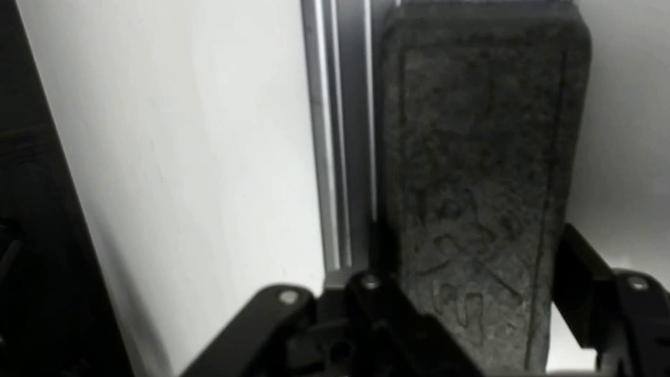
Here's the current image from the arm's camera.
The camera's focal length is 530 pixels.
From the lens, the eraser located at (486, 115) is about 13 centimetres away.
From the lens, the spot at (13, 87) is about 103 centimetres away.
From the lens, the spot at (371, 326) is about 10 centimetres away.
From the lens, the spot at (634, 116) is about 14 centimetres away.
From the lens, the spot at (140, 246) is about 75 centimetres away.
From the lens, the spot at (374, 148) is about 15 centimetres away.
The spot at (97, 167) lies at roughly 81 centimetres from the camera.
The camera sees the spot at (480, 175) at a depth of 13 centimetres.
